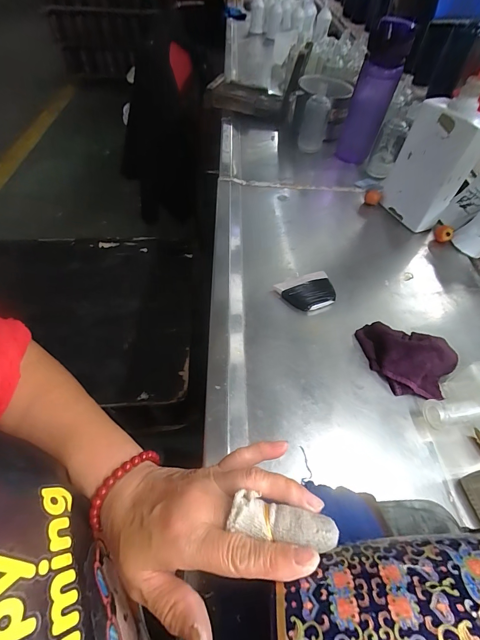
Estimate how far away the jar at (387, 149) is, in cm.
65.5
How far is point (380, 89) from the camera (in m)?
0.601
